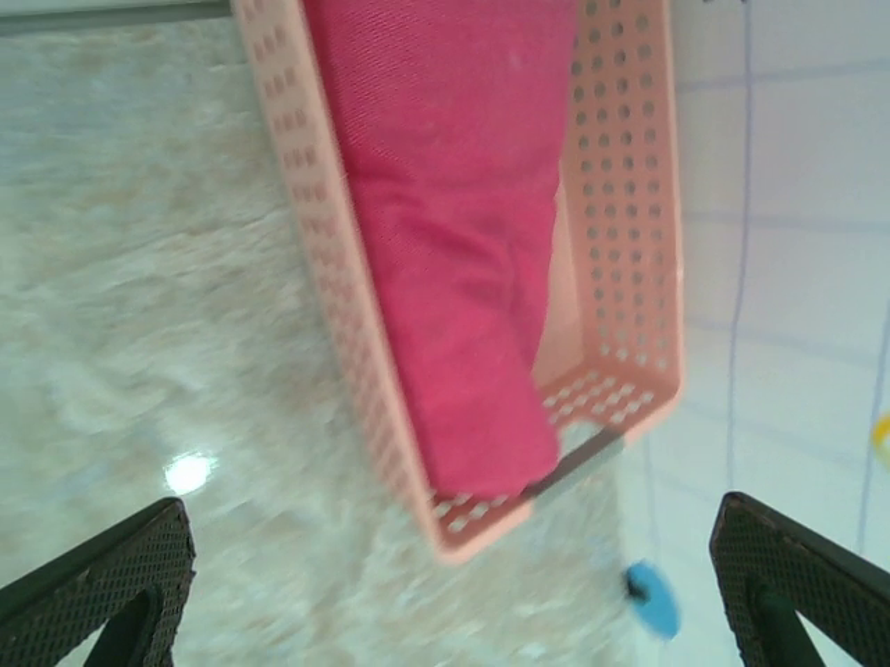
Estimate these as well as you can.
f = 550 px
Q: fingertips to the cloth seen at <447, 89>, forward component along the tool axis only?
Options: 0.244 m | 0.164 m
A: 0.164 m
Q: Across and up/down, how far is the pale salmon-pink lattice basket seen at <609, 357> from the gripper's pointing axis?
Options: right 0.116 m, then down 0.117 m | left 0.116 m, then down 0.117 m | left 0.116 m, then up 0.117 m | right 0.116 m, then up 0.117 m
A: right 0.116 m, then down 0.117 m
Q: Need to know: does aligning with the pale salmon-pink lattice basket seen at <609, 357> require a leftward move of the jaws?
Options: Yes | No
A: No
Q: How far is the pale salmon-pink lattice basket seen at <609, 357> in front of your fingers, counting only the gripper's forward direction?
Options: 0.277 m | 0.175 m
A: 0.277 m
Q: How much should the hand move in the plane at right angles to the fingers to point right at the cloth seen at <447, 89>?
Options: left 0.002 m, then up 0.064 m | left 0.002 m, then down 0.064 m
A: left 0.002 m, then up 0.064 m
